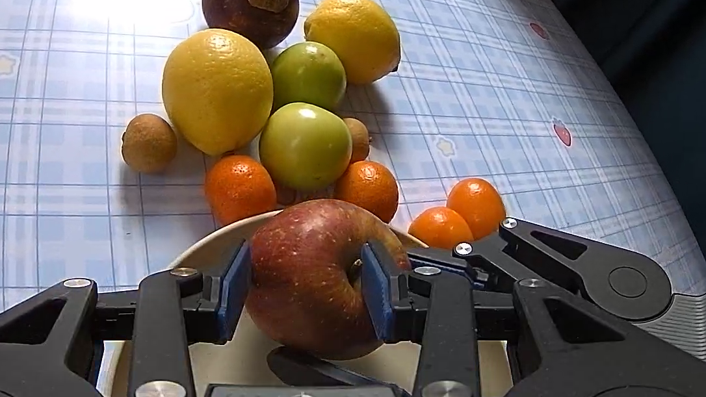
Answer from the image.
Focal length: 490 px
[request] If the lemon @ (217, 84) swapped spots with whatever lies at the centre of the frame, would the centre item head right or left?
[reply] left
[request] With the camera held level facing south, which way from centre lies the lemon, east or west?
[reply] east
